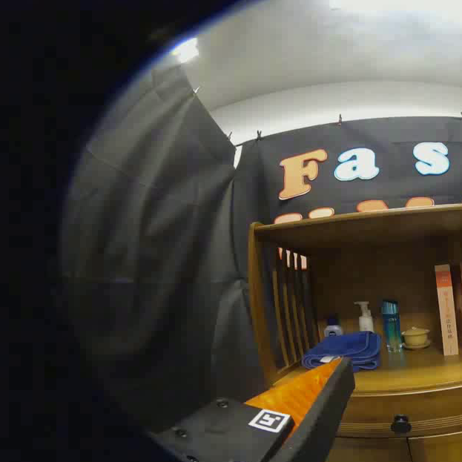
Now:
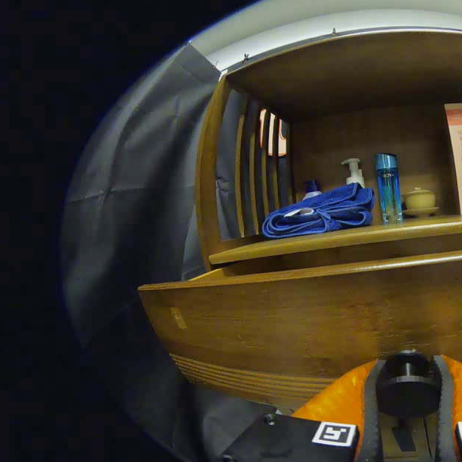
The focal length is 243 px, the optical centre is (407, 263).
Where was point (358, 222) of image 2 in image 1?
[371, 367]
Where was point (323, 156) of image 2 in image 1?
[338, 291]
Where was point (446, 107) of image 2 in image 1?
[436, 268]
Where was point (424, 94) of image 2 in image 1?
[419, 240]
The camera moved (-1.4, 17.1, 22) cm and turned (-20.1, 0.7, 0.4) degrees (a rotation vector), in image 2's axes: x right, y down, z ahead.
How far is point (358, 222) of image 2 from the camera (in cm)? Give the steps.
In image 1: (371, 367)
Lens distortion: too large to triangulate
Depth ≈ 40.3 cm
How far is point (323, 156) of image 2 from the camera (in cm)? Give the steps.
In image 1: (338, 291)
Lens distortion: too large to triangulate
Depth ≈ 59.5 cm
